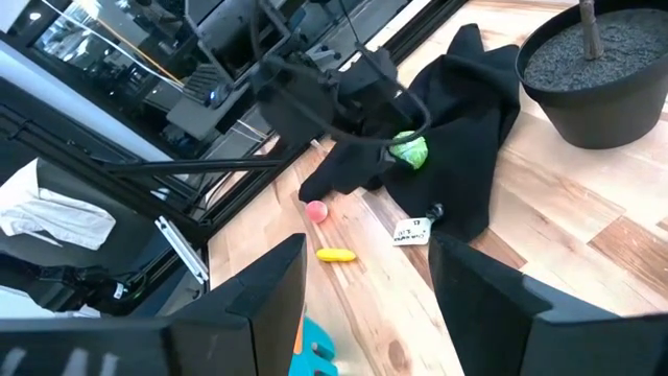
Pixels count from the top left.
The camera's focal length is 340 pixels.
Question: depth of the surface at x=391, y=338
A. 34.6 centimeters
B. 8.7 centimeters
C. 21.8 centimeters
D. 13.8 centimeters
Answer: A

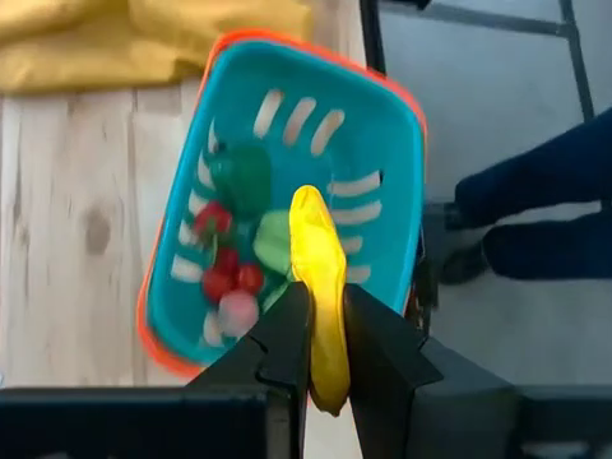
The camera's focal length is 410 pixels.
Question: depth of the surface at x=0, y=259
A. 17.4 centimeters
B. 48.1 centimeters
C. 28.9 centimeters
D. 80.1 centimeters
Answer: C

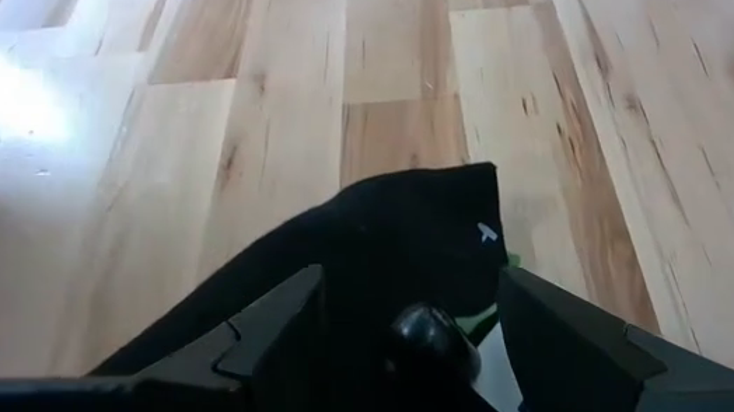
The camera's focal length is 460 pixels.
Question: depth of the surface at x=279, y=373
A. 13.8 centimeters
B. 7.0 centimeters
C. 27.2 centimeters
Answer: B

